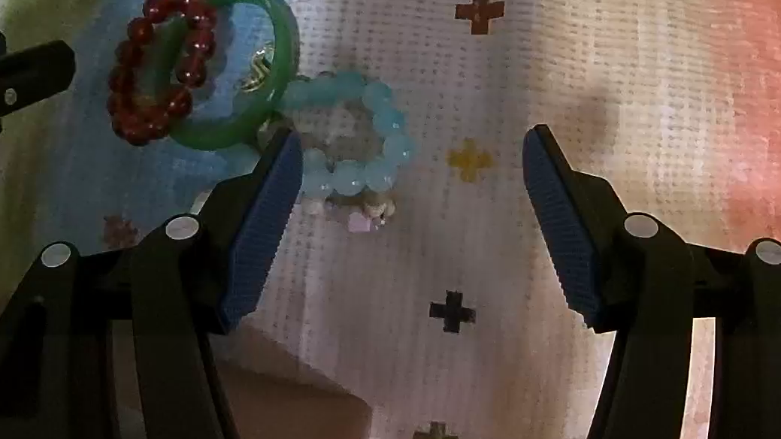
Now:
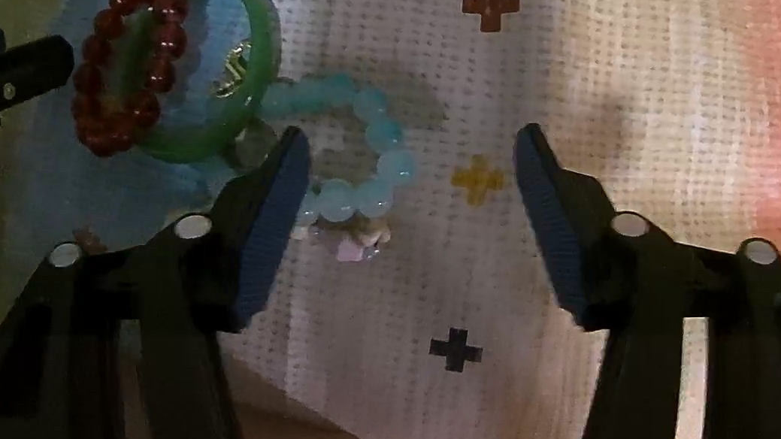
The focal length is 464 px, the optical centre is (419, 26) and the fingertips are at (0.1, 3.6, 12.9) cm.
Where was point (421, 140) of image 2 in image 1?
[419, 126]
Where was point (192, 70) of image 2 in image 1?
[220, 71]
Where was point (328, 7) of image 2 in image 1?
[340, 15]
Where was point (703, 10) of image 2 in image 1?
[669, 13]
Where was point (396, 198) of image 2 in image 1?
[399, 176]
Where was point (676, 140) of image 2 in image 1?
[646, 127]
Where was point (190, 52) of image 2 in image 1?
[218, 54]
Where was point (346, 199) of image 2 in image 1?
[356, 176]
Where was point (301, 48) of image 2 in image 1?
[317, 50]
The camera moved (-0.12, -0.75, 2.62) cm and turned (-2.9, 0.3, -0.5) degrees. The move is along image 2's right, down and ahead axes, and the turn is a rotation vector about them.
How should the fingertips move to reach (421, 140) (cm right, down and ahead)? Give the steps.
In image 1: (419, 126)
Lens distortion: small
With the camera's turn undone = (419, 126) rotated by (2.9, -0.3, 0.5) degrees = (416, 102)
Disparity in y = 102 - 140 = -38 px
Pixels from centre = 102 - 26 = 76 px
Depth = (focal length * move down - pixels from centre * move ahead) / disparity = (464 * (-0.75) - 76 * 2.62) / (-38) = (-348 - 199.12) / (-38) = -547.12 / (-38) = 14.4 cm
Right of the camera = (x - centre x) * depth / focal length = (421 - 419) * 14.4 / 464 = 0.1 cm
Down from the camera = (y - centre y) * depth / focal length = (140 - 26) * 14.4 / 464 = 3.5 cm
Offset = (right, down, depth) - fingertips = (0.1, 3.5, 14.4) - (0.1, 3.6, 12.9) = (0.0, -0.1, 1.5) cm
Between the fingers? maybe
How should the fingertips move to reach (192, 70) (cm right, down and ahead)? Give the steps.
In image 1: (220, 71)
Lens distortion: too large to triangulate
Depth ~ 15.6 cm
Right of the camera ~ -8.4 cm
Down from the camera ~ 1.6 cm
Offset = (right, down, depth) - fingertips = (-8.4, 1.6, 15.6) - (0.1, 3.6, 12.9) = (-8.5, -2.0, 2.7) cm
Between the fingers? no
